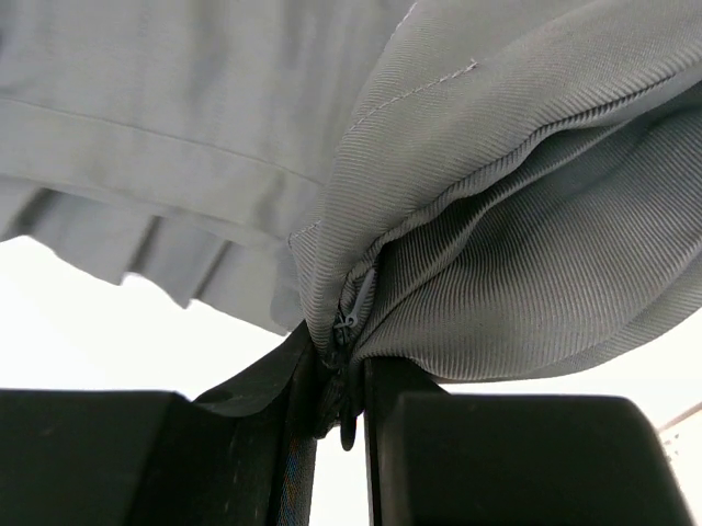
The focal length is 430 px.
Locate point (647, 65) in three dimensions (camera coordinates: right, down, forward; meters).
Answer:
(0.057, -0.039, 0.085)

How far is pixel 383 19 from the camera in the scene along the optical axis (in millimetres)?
245

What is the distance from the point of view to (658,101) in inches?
3.46

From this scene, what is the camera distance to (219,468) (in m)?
0.050

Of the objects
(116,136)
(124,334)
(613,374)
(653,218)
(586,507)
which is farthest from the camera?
(613,374)

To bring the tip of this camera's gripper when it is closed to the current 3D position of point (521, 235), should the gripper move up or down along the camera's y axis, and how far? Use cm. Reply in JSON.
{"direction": "up", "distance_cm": 2.6}

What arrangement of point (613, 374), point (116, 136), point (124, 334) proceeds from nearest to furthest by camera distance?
point (116, 136)
point (124, 334)
point (613, 374)

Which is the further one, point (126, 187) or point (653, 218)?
point (126, 187)

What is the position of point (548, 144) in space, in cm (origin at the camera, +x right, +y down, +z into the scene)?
(4.5, -2.7, 10.1)

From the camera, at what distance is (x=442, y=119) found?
10.2cm

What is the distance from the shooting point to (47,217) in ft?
0.858

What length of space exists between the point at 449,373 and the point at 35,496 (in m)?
0.090

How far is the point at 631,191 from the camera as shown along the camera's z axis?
4.17 inches

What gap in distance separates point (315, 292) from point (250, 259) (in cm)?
18.4

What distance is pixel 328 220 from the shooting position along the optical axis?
0.103 metres

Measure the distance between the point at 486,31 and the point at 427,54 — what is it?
0.016 m

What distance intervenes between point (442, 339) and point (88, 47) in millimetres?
242

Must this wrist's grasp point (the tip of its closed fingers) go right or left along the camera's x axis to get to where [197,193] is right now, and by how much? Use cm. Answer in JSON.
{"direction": "left", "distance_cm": 9.0}

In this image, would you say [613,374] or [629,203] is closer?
[629,203]

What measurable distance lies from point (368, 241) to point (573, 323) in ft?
0.178

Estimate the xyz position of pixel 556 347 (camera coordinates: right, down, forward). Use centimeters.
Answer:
(4.9, 2.2, 10.6)

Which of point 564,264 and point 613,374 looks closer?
point 564,264

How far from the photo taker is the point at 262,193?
0.264 m

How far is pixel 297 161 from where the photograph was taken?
269 millimetres

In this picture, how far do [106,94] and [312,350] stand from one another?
8.33 inches

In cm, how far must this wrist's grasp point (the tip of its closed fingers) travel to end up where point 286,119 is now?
15.7

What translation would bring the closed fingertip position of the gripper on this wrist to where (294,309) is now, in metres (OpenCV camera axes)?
(-0.038, 0.014, 0.139)
